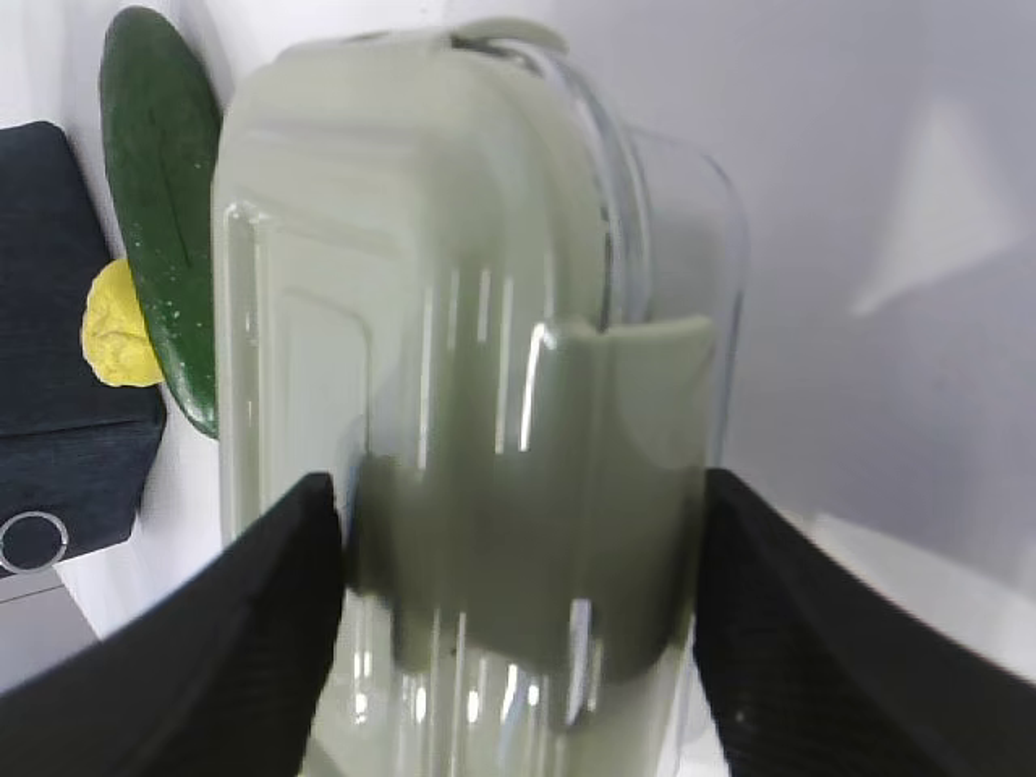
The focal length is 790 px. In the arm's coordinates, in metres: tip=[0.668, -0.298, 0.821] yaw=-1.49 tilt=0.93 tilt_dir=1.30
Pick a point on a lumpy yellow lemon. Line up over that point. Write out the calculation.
Lumpy yellow lemon: at (117, 347)
Spot straight below the gripper: (513, 525)
Offset right in the image ≈ -0.249 m
Offset up in the image ≈ 0.003 m
Image right, in the arm's axes = (cos(yaw), sin(yaw)) = (cos(-1.49), sin(-1.49)) = (0.081, -0.997)
Image up, in the arm's axes = (-sin(yaw), cos(yaw)) = (0.997, 0.081)
Move = offset right × image right + offset up × image up = -0.249 × (0.081, -0.997) + 0.003 × (0.997, 0.081) = (-0.017, 0.248) m
Goal = tip + move = (0.668, -0.298) + (-0.017, 0.248) = (0.651, -0.050) m
Distance to move = √((-0.017)² + 0.248²) = 0.249 m
Already lined up (within 0.02 m)? 0.249 ≥ 0.02, so no
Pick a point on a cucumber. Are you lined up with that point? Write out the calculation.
Cucumber: at (159, 112)
Spot straight below the gripper: (513, 525)
Offset right in the image ≈ -0.213 m
Offset up in the image ≈ 0.088 m
Image right, in the arm's axes = (cos(yaw), sin(yaw)) = (cos(-1.49), sin(-1.49)) = (0.081, -0.997)
Image up, in the arm's axes = (-sin(yaw), cos(yaw)) = (0.997, 0.081)
Move = offset right × image right + offset up × image up = -0.213 × (0.081, -0.997) + 0.088 × (0.997, 0.081) = (0.070, 0.219) m
Goal = tip + move = (0.668, -0.298) + (0.070, 0.219) = (0.738, -0.079) m
Distance to move = √(0.070² + 0.219²) = 0.230 m
Lined up (within 0.02 m)? 0.230 ≥ 0.02, so no
